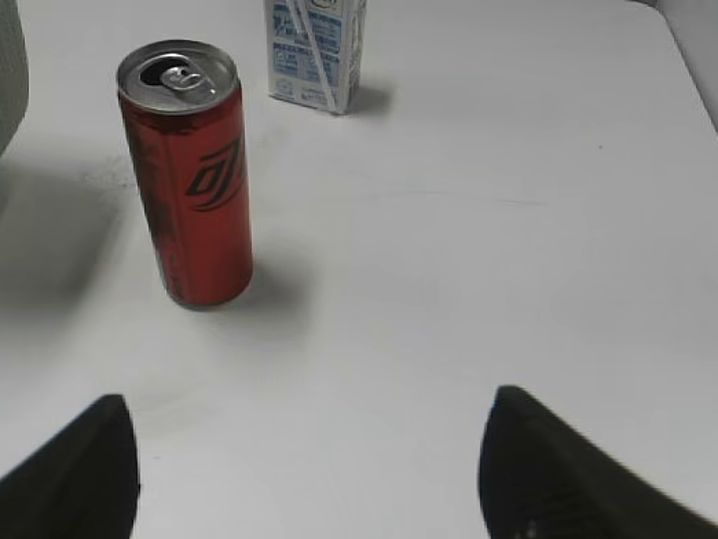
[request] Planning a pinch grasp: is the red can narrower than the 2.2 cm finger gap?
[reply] No.
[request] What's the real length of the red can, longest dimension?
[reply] Approximately 13.9 cm.
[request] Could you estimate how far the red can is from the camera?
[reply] Approximately 28.6 cm.
